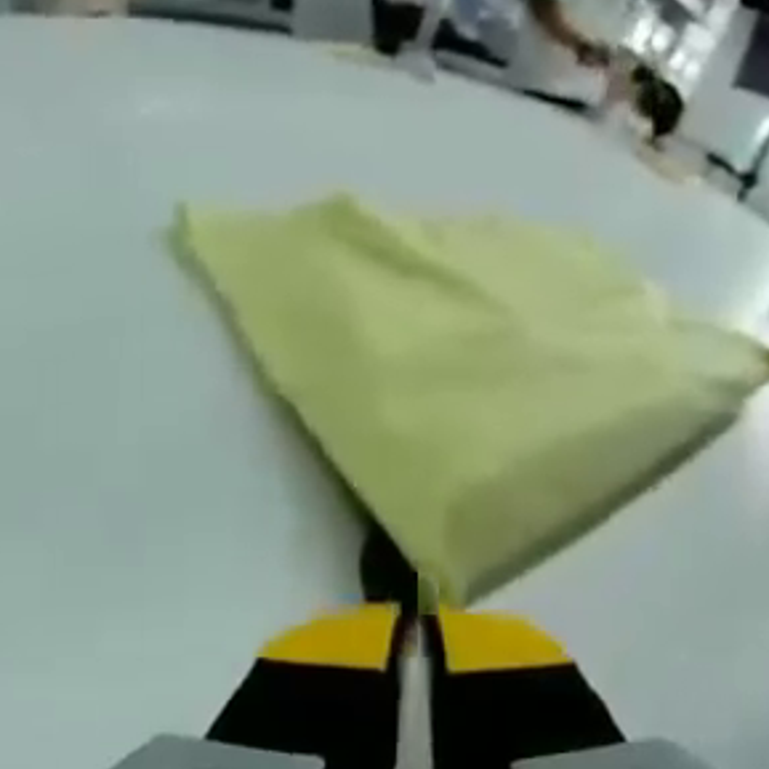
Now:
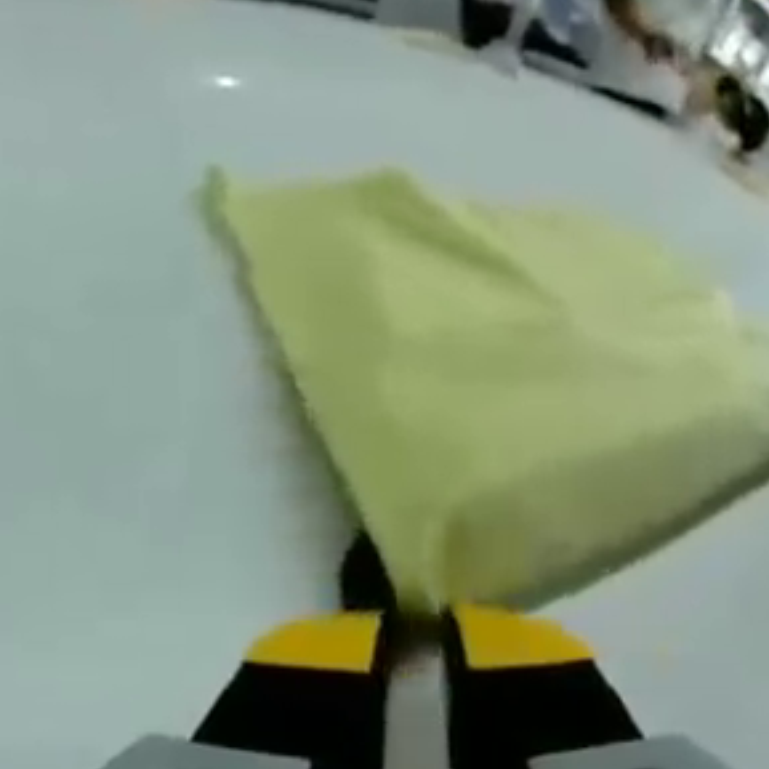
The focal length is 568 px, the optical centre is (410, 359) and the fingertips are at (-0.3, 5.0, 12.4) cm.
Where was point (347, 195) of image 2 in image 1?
[313, 226]
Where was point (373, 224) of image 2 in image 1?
[339, 252]
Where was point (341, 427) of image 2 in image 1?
[342, 443]
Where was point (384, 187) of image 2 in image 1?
[341, 214]
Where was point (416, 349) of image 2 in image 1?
[396, 368]
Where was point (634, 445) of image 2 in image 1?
[585, 436]
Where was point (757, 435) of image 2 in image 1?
[690, 414]
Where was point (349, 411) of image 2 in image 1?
[348, 428]
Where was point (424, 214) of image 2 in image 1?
[382, 238]
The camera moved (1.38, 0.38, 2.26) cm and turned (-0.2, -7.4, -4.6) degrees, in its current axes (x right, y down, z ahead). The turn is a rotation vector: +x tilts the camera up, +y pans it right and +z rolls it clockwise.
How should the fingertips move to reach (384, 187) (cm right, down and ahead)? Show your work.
Same point in image 1: (341, 214)
Lens distortion: too large to triangulate
Estimated depth ≈ 28.1 cm
Right of the camera ≈ -1.3 cm
Down from the camera ≈ -8.8 cm
From the fingertips = (right, down, depth) − fingertips = (-1.3, -8.8, 28.1) − (-0.3, 5.0, 12.4) = (-1.0, -13.8, 15.7) cm
Between the fingers? no
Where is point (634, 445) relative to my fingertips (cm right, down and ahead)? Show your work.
Same point in image 1: (585, 436)
Lens distortion: too large to triangulate
Estimated depth ≈ 19.3 cm
Right of the camera ≈ 8.1 cm
Down from the camera ≈ 3.1 cm
From the fingertips = (right, down, depth) − fingertips = (8.1, 3.1, 19.3) − (-0.3, 5.0, 12.4) = (8.4, -1.9, 6.9) cm
Between the fingers? no
